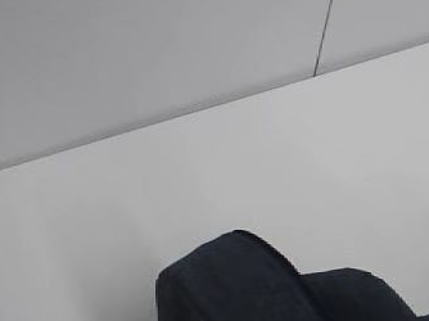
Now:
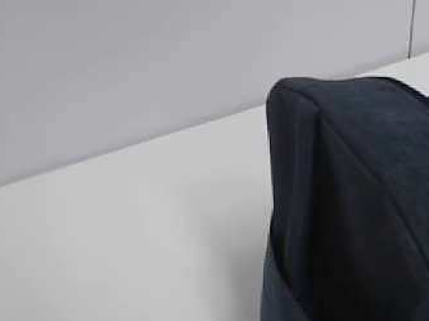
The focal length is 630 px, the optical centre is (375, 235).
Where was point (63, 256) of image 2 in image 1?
out of view
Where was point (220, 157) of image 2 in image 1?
[113, 200]
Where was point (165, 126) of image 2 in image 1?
[52, 154]
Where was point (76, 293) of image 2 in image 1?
out of view
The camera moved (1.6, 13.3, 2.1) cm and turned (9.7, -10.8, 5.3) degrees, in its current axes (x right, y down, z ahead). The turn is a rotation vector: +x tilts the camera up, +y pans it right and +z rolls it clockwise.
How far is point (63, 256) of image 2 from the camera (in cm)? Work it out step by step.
In image 1: out of view, so can't triangulate
Depth ≈ 41.8 cm
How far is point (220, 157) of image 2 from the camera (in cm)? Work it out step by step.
In image 1: (113, 200)
Lens distortion: small
Corrected for the turn = (113, 200) rotated by (-9.7, 10.8, -5.3) degrees = (245, 324)
Disparity in y = 324 - 157 = 167 px
Pixels from centre = 324 - 235 = 89 px
Depth = (focal length * move down - pixels from centre * move ahead) / disparity = (630 * 13.3 - 89 * 2.1) / 167 = (8379 - 186.9) / 167 = 8192.1 / 167 = 49.1 cm
